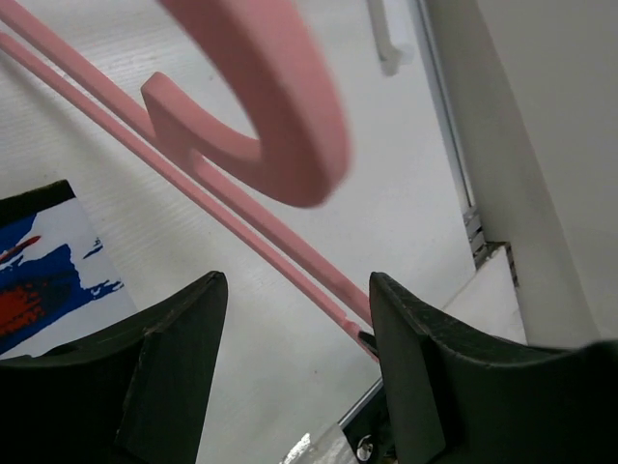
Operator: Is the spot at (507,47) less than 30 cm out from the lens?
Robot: No
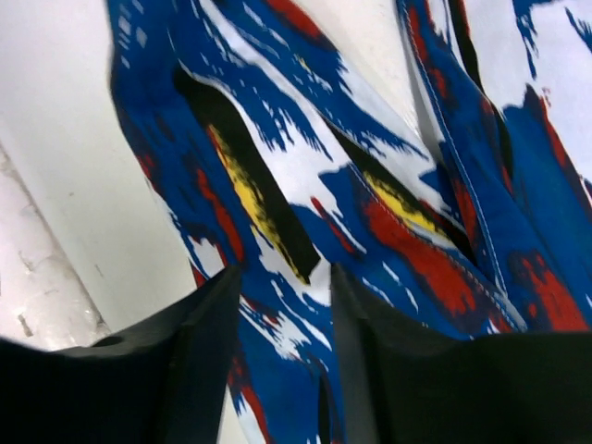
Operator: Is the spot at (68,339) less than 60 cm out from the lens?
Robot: Yes
